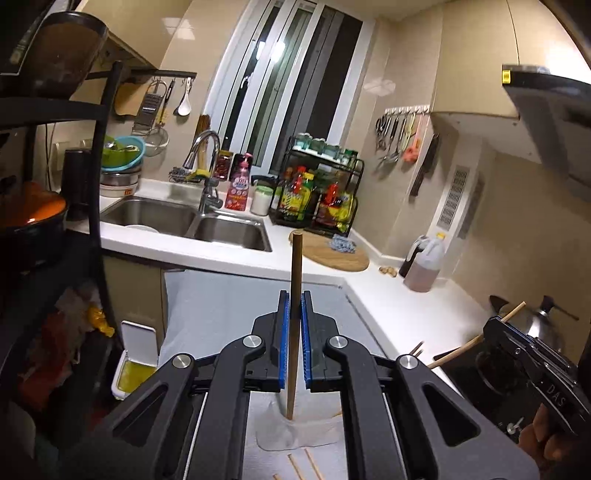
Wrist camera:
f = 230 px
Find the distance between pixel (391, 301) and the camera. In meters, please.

about 0.682 meters

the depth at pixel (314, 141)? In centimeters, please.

about 100.0 centimeters

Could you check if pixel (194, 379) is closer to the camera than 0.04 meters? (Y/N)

N

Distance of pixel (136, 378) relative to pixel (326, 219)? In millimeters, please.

about 1135 millimeters

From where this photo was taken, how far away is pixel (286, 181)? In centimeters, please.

about 106.8 centimeters

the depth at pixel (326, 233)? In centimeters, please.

about 108.4 centimeters

